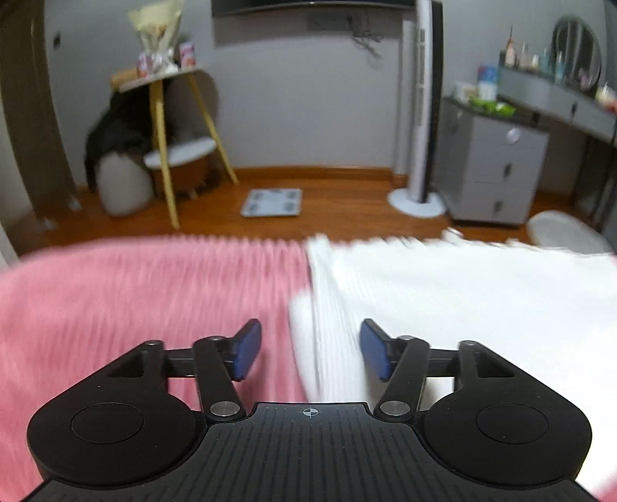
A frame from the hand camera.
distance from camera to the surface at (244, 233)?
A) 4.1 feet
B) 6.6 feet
A
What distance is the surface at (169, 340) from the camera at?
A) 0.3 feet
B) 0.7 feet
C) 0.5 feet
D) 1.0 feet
B
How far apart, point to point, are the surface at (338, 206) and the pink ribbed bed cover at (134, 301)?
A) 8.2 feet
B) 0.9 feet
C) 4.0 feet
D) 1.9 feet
C
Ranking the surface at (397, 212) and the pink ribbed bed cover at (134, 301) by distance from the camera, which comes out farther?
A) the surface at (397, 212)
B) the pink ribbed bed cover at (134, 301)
A
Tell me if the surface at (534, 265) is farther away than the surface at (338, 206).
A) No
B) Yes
A
